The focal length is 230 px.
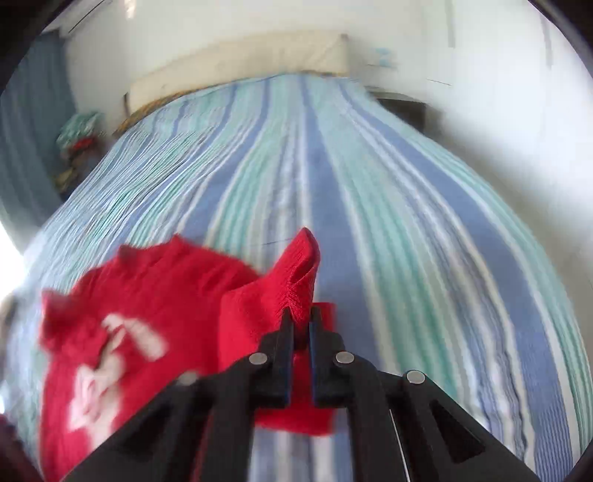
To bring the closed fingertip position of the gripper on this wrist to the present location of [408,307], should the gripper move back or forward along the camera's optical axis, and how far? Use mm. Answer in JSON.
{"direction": "forward", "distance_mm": 73}

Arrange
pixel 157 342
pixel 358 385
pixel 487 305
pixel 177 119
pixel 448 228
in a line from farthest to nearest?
pixel 177 119 → pixel 448 228 → pixel 157 342 → pixel 487 305 → pixel 358 385

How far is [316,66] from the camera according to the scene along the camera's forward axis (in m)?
1.06

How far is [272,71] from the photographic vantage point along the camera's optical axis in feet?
3.51

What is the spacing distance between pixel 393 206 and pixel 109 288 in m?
0.45

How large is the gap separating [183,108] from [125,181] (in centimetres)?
72.3

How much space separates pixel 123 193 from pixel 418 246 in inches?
29.83

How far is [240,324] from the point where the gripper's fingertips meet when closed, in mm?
51

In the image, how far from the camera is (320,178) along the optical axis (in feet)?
1.22

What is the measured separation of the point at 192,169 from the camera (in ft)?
1.78

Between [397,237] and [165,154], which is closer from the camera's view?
[397,237]

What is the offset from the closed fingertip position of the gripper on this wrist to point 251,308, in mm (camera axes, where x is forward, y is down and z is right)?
(31, 2, -35)

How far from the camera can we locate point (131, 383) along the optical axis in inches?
6.39

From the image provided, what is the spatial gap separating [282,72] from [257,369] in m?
1.55

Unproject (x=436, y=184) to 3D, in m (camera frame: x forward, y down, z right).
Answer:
(0.310, -0.114, 0.224)

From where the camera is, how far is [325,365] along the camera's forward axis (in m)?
0.07

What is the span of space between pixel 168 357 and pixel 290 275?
0.17 m

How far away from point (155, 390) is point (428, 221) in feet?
1.21

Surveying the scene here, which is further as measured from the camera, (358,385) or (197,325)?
(197,325)

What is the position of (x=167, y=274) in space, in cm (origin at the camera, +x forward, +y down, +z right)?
(25.9, 2.6, -16.8)

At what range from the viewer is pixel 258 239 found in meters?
0.29

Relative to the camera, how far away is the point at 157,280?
0.839 feet

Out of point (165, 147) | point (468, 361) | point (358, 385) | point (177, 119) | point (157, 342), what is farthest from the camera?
point (177, 119)

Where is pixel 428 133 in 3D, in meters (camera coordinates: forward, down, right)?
(1.388, -0.944, 1.018)

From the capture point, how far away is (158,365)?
0.18 m

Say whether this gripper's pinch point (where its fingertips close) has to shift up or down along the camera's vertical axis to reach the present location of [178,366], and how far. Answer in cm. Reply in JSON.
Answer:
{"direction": "down", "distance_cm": 7.1}

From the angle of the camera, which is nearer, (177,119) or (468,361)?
(468,361)
